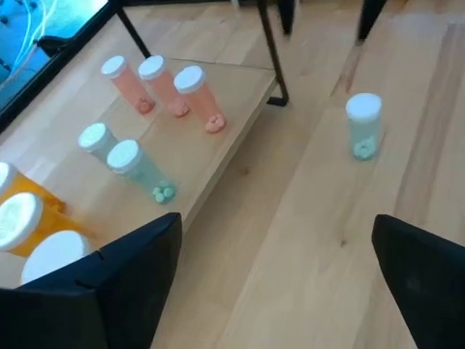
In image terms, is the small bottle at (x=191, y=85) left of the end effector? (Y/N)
Y

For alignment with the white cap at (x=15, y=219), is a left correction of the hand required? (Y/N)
Y

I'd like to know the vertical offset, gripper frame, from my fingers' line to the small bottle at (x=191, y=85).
up by 3.8 centimeters

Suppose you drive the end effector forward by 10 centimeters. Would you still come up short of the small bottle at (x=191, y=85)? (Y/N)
Y

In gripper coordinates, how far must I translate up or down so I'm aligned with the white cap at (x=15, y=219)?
down by 5.0 centimeters

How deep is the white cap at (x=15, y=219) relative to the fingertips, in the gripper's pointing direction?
around 10.3 centimeters

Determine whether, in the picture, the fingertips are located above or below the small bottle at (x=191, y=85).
below

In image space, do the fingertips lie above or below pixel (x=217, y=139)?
below

